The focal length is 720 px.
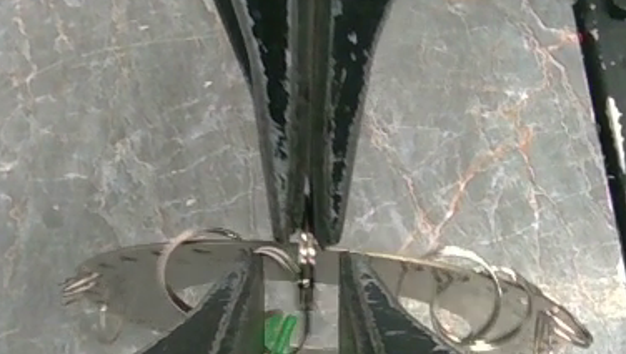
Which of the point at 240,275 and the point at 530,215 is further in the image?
the point at 530,215

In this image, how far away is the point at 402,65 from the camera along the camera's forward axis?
0.417 meters

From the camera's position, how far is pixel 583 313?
1.180 feet

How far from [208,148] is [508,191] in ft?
0.541

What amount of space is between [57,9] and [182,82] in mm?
97

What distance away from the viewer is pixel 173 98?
1.358 ft

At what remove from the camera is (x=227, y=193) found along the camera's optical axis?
1.280 ft

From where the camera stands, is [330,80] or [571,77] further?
[571,77]

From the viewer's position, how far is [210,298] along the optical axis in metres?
0.120

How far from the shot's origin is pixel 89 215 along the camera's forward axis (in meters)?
0.388

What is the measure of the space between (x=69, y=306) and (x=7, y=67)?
6.08 inches

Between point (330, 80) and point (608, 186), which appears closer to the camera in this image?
point (330, 80)

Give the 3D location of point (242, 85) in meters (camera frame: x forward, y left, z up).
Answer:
(0.416, 0.041, 0.053)

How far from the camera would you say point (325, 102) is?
0.113 meters

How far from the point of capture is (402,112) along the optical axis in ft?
1.332

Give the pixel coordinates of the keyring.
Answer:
[307, 258]

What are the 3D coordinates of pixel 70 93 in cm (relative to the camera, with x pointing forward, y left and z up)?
(41.8, 14.1, 4.8)
